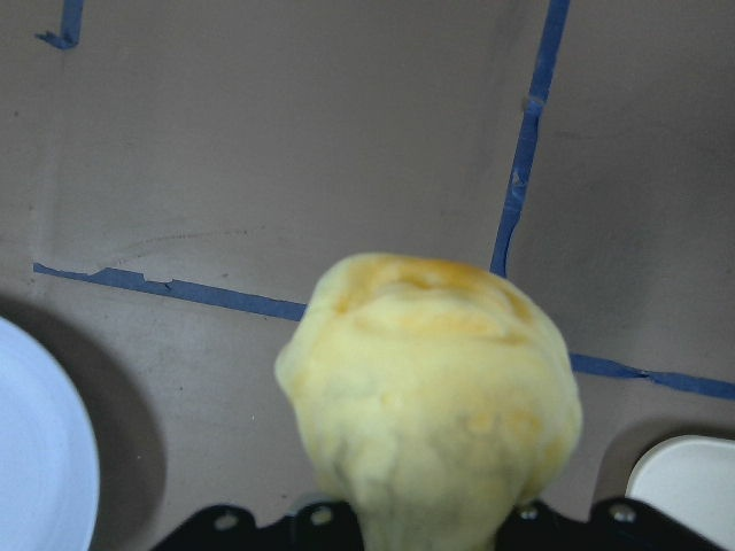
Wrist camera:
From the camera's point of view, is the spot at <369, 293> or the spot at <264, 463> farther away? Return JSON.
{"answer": "spot at <264, 463>"}

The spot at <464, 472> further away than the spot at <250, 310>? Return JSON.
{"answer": false}

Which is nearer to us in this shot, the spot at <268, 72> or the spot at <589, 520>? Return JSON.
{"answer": "spot at <589, 520>"}

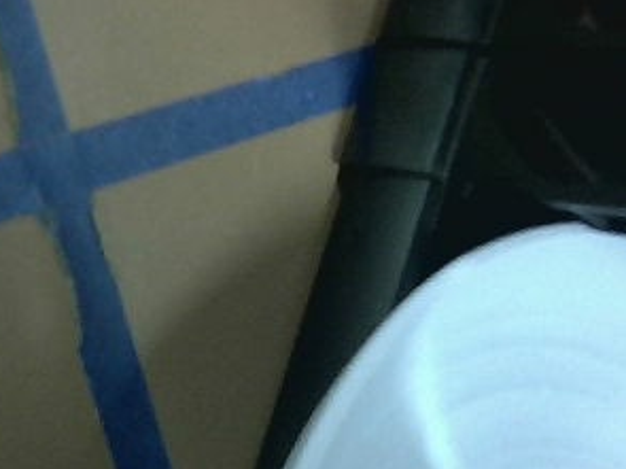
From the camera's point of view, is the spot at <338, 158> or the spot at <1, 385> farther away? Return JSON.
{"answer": "spot at <338, 158>"}

